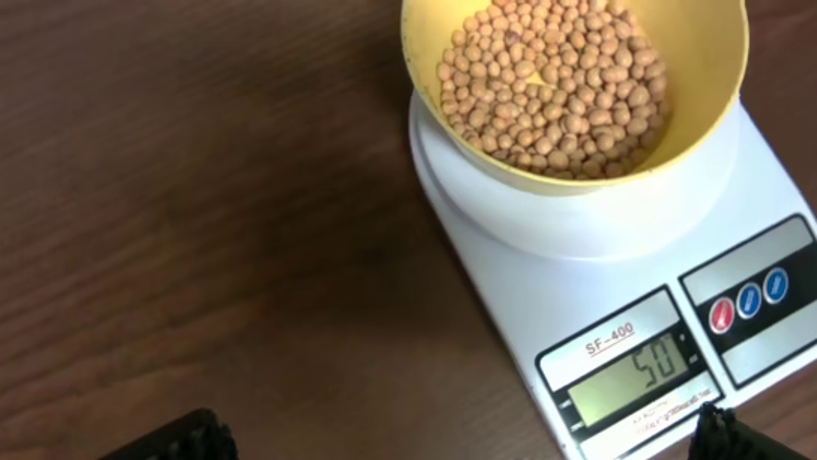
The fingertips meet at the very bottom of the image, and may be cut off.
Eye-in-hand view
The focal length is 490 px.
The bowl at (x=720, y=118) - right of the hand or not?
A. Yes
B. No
A
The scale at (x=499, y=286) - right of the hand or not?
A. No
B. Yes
B
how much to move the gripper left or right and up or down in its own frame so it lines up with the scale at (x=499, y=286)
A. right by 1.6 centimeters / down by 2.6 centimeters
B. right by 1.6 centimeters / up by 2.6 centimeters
A
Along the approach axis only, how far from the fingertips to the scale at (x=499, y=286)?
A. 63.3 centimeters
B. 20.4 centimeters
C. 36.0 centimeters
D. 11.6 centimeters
D
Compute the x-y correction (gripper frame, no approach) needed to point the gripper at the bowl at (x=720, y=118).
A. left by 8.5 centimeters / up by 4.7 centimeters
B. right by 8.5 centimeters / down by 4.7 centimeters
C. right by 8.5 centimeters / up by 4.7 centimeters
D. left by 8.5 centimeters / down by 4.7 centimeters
C
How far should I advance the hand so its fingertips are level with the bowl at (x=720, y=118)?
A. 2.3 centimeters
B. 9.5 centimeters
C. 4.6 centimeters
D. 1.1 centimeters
B
